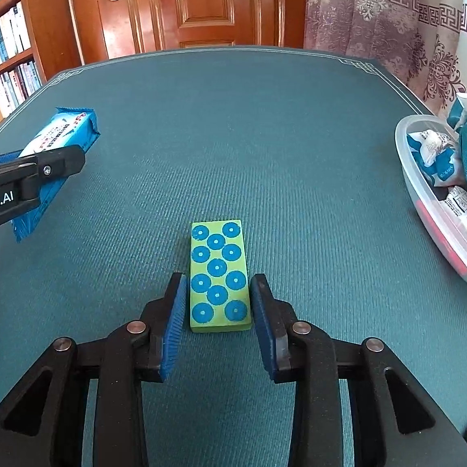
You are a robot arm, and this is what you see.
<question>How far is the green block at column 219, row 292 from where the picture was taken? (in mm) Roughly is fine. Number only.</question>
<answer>115</answer>
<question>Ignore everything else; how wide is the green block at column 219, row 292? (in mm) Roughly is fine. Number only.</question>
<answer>28</answer>
